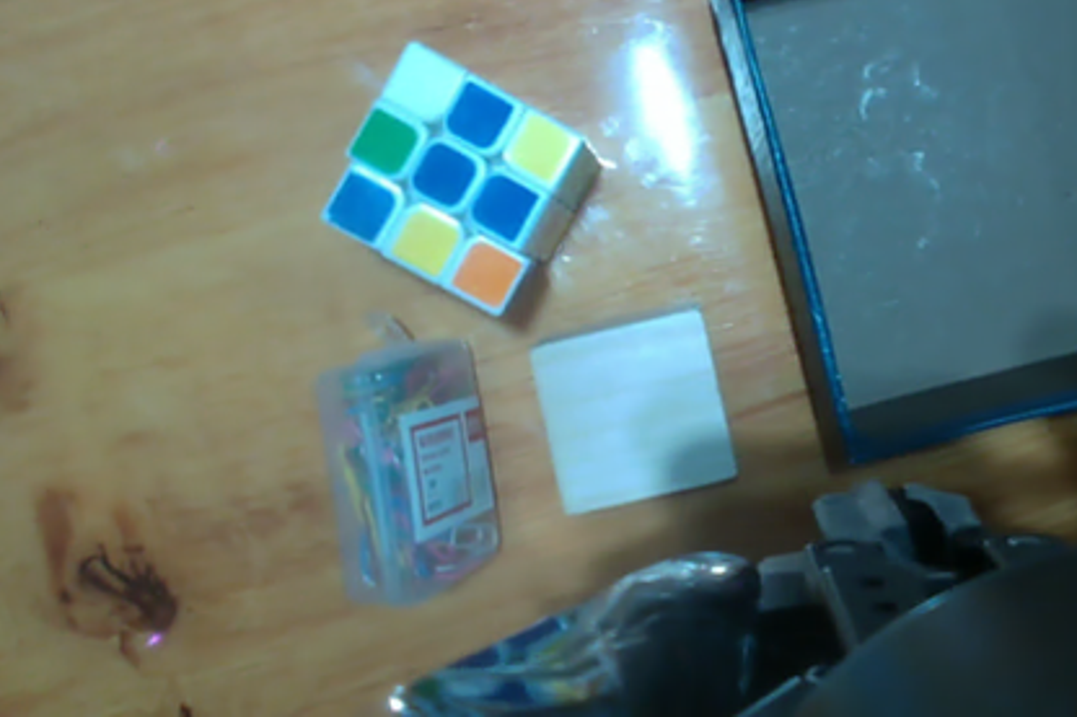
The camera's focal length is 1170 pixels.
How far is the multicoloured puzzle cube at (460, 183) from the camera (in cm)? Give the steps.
Actual size ~ 5.4 cm
Edges: (411, 269), (510, 96)
Size in the image = sqrt((510 - 411)**2 + (269 - 96)**2) = 199 px
Depth = focal length * actual size / size in the image = 1170 * 5.4 / 199 = 31.7 cm
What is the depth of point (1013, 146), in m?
0.37
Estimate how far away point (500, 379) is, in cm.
37.4
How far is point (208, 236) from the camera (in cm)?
37.3
